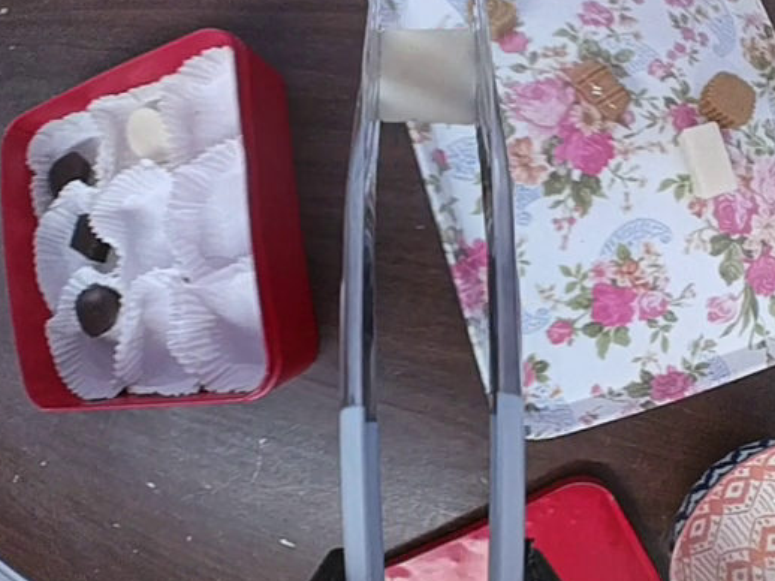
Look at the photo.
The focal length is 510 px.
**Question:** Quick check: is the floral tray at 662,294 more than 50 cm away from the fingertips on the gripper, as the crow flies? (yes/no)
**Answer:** No.

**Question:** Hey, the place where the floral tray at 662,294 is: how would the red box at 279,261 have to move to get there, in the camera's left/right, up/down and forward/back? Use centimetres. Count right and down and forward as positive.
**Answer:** [19.1, 1.5, 1.0]

